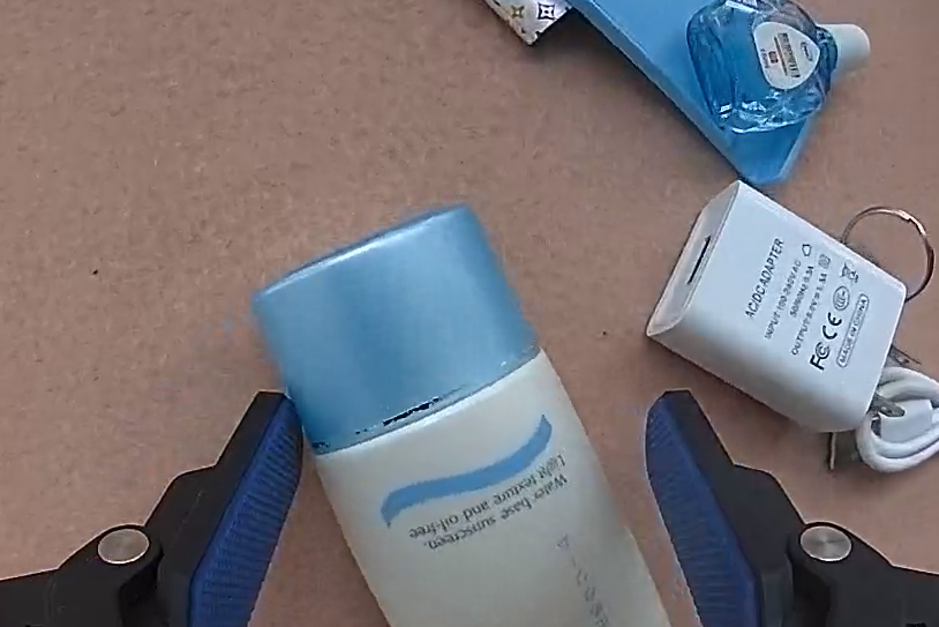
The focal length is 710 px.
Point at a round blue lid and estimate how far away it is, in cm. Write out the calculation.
Position in the image: (403, 321)
Edge pixels: (282, 379), (505, 276)
Apparent size = √((505 - 282)² + (379 - 276)²) = 246 px
Actual size ≈ 4.0 cm
Depth = focal length × actual size / apparent size = 710 × 4.0 / 246 = 11.5 cm
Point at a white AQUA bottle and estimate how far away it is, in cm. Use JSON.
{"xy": [491, 545], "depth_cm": 10.1}
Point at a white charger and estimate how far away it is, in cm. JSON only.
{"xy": [767, 300], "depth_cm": 12.9}
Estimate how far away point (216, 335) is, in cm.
13.0
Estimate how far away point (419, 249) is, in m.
0.11
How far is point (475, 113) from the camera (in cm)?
14.7
